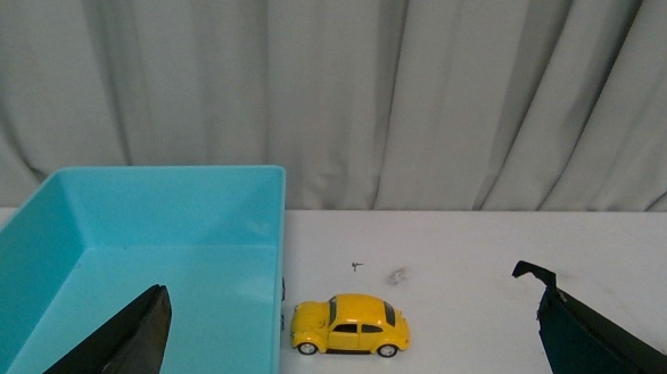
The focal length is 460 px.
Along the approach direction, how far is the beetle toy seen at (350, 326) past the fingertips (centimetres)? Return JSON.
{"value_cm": 19.7}
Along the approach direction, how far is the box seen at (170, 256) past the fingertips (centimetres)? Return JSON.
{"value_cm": 32.5}
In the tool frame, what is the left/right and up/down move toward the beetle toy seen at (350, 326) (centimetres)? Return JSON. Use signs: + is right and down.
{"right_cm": 3.0, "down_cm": 22.0}
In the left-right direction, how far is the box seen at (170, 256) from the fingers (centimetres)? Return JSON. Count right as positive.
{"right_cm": -15.8}
